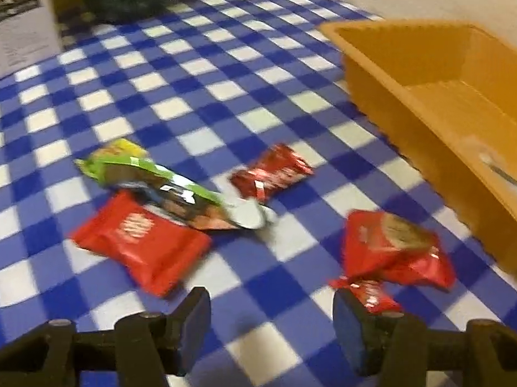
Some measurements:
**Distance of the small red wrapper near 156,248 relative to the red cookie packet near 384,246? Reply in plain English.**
12.4 cm or so.

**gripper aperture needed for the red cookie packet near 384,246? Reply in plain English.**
Best guess: 3.7 cm.

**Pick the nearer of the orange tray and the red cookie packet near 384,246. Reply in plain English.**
The red cookie packet is the nearer one.

